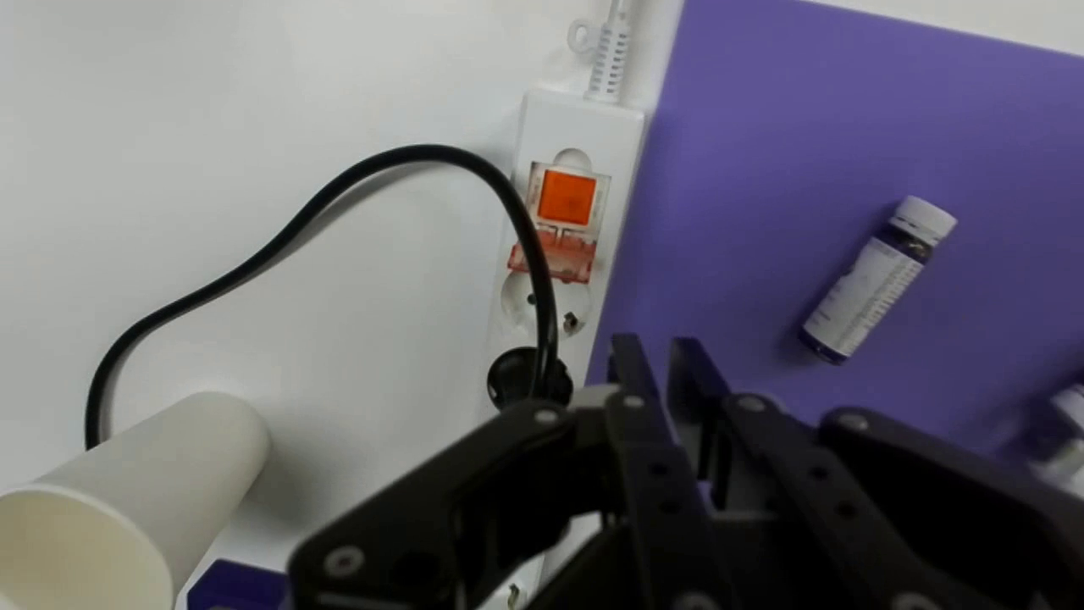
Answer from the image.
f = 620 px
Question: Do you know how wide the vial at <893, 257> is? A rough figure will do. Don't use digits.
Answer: twenty-three millimetres

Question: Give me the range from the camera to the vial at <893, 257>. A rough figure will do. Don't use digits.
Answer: two hundred sixty-two millimetres

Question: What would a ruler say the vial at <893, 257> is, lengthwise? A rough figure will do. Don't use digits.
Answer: seventy-eight millimetres

